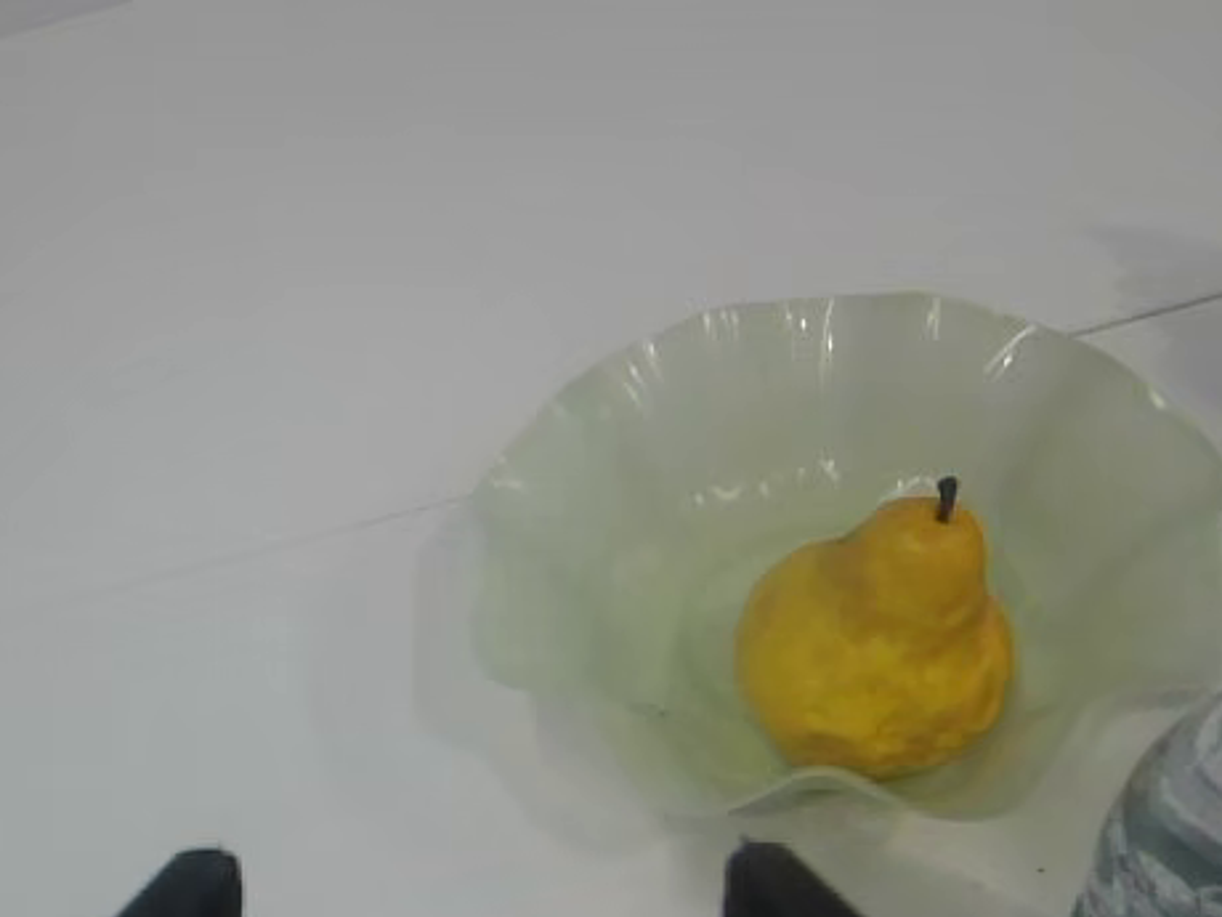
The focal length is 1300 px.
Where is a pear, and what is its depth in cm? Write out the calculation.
Location: (877, 639)
Opposite edges: (752, 719), (995, 593)
Apparent span = √((995 − 752)² + (719 − 593)²) = 274 px
True span ≈ 7.2 cm
Distance from the camera = focal length × true span / apparent span = 1300 × 7.2 / 274 = 34.2 cm
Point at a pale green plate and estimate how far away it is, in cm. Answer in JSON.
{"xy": [609, 532], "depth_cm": 45.1}
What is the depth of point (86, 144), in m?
0.787
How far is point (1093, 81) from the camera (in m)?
0.615
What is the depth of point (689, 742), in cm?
40.7
